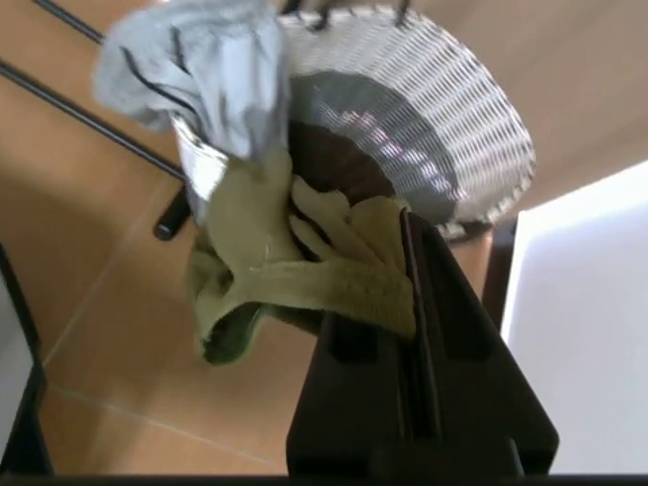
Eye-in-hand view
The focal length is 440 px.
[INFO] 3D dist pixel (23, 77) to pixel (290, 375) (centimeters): 66.5
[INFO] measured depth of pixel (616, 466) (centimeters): 65.8
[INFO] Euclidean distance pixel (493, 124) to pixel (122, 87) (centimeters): 52.4
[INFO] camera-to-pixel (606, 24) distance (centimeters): 72.4
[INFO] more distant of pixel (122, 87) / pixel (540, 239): pixel (540, 239)
